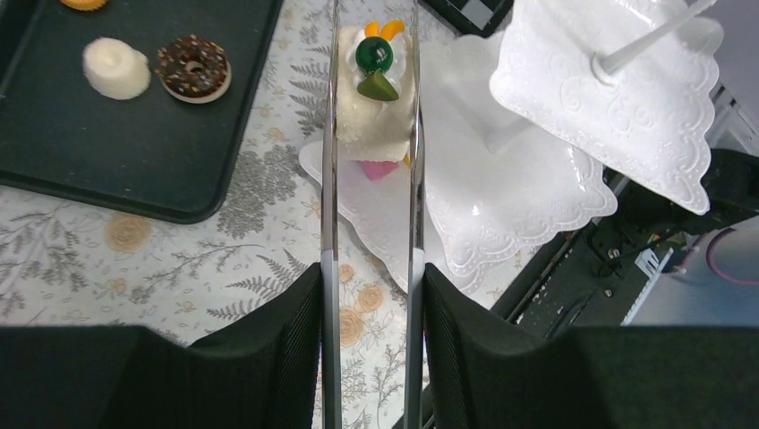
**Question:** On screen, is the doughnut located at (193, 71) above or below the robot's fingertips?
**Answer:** In the image, the doughnut located at (193, 71) is above the robot's fingertips.

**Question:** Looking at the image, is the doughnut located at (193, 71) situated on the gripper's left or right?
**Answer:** Easy: left.

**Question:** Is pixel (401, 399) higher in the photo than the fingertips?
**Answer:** No.

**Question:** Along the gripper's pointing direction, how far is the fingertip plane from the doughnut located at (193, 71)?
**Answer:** Around 0.299 m forward.

